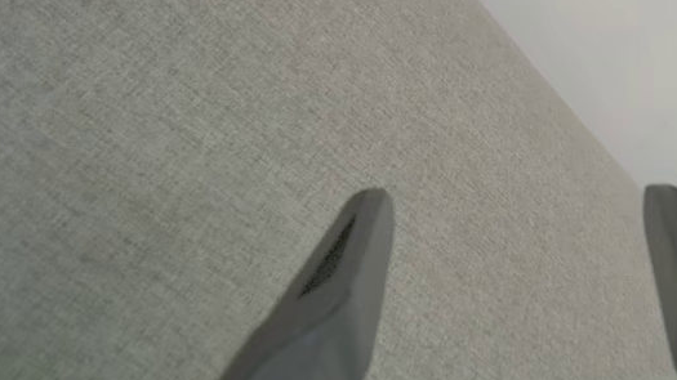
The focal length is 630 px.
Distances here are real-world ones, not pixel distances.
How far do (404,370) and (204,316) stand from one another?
0.061 metres

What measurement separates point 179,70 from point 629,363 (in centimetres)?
21.1

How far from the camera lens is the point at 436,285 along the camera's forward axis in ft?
0.726

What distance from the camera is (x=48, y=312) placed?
0.162 meters

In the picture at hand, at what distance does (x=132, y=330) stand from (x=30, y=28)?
8.3 cm

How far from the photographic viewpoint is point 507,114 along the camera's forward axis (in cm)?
30.4

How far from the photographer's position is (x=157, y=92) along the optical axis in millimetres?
197

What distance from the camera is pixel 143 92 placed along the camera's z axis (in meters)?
0.195

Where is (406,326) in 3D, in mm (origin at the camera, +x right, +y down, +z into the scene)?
(22, 43, 207)

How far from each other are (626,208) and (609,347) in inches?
4.45

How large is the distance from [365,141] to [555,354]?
109mm

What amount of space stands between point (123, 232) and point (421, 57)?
0.493 ft

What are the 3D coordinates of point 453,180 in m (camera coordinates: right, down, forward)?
(0.045, -0.003, 0.252)

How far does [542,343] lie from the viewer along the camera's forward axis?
236 millimetres

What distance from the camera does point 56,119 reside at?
0.179 metres

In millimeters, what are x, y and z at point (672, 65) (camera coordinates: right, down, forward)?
(307, -114, 529)

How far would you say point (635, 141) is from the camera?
23.85 inches

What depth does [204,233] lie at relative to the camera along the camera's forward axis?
186mm
